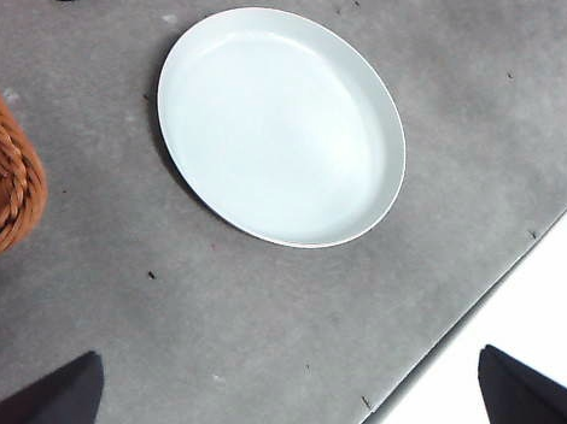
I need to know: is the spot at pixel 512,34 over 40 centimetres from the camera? Yes
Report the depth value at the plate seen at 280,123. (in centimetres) 40.2 centimetres
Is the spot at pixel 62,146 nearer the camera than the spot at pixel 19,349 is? No
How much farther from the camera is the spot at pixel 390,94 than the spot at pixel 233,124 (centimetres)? 7.5 centimetres
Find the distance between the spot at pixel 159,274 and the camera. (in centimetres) 33.2 centimetres
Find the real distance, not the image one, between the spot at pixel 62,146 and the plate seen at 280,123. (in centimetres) 14.9 centimetres
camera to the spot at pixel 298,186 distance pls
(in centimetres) 38.9 centimetres
